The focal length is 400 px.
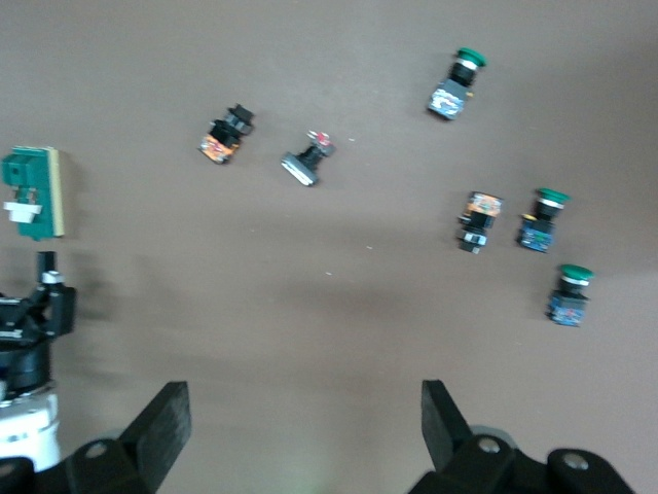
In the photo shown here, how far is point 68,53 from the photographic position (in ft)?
1.666

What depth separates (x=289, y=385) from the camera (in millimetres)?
601

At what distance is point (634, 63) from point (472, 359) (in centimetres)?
43.0

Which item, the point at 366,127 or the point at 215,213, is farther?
the point at 215,213

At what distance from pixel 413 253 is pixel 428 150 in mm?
138

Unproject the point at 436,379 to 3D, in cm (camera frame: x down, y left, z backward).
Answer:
(19.3, -15.5, -58.6)

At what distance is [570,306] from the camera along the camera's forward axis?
1.724ft

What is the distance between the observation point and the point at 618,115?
49.2 cm

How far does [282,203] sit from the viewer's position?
53.9 centimetres

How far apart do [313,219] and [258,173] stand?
0.095m

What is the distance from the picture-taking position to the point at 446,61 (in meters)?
0.489

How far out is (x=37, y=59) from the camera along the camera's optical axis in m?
0.511

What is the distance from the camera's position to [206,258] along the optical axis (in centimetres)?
56.3

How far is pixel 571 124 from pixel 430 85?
0.606 ft

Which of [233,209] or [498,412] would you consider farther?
[498,412]

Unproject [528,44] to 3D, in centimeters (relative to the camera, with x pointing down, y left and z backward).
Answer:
(-24.8, -24.0, -48.0)

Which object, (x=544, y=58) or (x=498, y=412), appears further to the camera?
(x=498, y=412)
